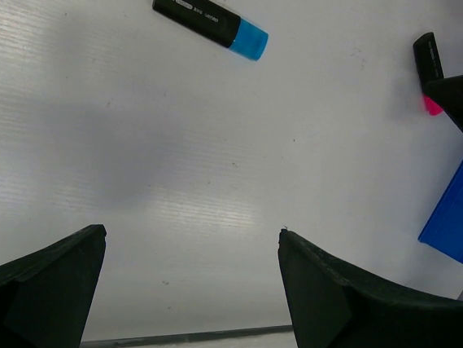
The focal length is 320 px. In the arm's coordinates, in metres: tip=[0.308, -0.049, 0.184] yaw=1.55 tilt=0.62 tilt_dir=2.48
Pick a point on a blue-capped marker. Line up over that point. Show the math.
Blue-capped marker: pixel (203, 16)
Going straight down, the gripper lands at: (124, 149)
Error right in the picture ≈ 0.071 m
Error up in the picture ≈ 0.109 m
Picture right, in the arm's axes = (cos(yaw), sin(yaw)) = (cos(1.55), sin(1.55)) = (0.021, 1.000)
Picture up, in the arm's axes = (-sin(yaw), cos(yaw)) = (-1.000, 0.021)
Move = error right × picture right + error up × picture up = 0.071 × (0.021, 1.000) + 0.109 × (-1.000, 0.021) = (-0.108, 0.073) m
Target = tip + move = (0.308, -0.049) + (-0.108, 0.073) = (0.200, 0.024) m
Length of the move = √((-0.108)² + 0.073²) = 0.130 m
Lined up already (within 0.02 m)? 0.130 ≥ 0.02, so no
